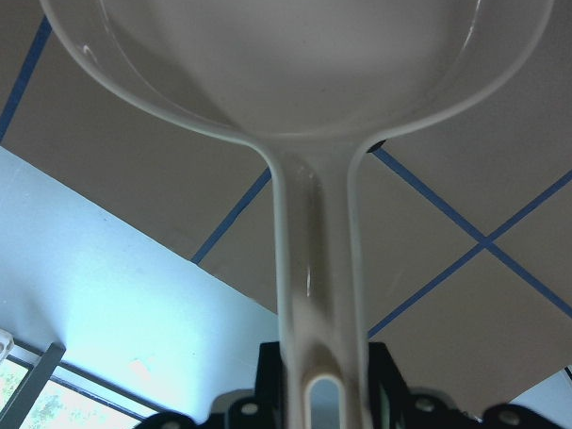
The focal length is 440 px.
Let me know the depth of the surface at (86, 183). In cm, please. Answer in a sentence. The range from the camera to the surface at (86, 183) is 46.2 cm.
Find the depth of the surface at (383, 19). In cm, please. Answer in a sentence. From where the picture was taken, the surface at (383, 19) is about 21.1 cm away.
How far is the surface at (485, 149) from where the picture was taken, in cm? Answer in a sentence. The range from the camera to the surface at (485, 149) is 42.7 cm.
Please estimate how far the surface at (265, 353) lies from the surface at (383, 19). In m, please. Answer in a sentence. Between the surface at (265, 353) and the surface at (383, 19), the distance is 0.164 m.
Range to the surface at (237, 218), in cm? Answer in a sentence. From where the picture was taken, the surface at (237, 218) is about 47.8 cm away.
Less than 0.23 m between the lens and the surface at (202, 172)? no
